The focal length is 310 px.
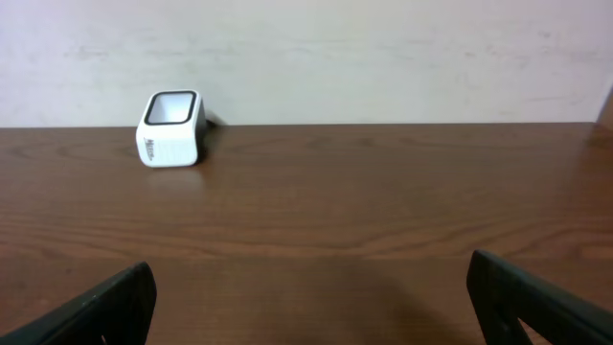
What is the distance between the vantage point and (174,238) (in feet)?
1.137

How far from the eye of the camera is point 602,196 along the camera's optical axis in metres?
0.392

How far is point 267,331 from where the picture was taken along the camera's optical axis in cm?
25.1

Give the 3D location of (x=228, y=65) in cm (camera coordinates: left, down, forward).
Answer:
(13.6, -19.0, 56.0)

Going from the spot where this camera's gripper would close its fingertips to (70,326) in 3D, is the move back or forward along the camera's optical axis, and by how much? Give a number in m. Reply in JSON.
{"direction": "back", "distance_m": 0.032}

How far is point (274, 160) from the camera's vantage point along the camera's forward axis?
0.493 metres

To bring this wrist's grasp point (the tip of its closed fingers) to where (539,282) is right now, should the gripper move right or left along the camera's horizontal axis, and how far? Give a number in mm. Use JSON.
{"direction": "right", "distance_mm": 56}

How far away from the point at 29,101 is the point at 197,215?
20.03 inches

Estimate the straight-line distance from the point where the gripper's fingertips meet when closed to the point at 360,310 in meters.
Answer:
0.196

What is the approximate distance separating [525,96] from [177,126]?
0.610m

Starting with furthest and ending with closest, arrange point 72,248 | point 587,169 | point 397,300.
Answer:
point 587,169 → point 72,248 → point 397,300

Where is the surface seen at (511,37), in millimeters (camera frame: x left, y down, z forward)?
(-352, -225, 520)

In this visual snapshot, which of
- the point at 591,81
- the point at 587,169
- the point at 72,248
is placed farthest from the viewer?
the point at 591,81

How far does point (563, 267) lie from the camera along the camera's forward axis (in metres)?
0.298

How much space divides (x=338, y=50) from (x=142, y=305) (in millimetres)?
527

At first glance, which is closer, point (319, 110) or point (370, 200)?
point (370, 200)

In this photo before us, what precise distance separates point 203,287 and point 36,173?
0.384m

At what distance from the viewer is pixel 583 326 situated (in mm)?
58

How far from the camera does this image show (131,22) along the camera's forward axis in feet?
1.737

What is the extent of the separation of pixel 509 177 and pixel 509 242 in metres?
0.147

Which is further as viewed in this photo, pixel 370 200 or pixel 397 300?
pixel 370 200

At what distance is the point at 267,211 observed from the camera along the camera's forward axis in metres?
0.385

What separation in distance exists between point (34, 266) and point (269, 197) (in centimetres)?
25.8

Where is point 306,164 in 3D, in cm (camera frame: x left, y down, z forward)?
(-0.5, -1.1, 48.1)

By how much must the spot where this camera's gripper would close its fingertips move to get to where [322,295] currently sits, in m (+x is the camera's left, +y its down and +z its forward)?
(-0.017, 0.077, 0.183)

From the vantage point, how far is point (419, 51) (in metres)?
0.536

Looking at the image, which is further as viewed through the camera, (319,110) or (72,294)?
(319,110)
